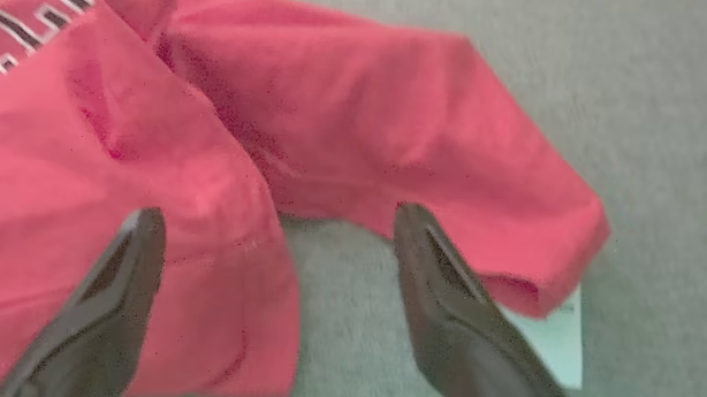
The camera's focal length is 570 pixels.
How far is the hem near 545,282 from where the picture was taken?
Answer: Somewhere near 0.161 meters.
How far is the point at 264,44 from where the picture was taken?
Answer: Somewhere near 0.180 meters.
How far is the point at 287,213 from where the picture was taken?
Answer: Somewhere near 0.200 meters.
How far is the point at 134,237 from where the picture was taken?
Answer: Somewhere near 0.094 meters.
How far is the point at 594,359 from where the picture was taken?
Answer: Somewhere near 0.178 meters.
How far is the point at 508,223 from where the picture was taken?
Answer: Somewhere near 0.176 meters.
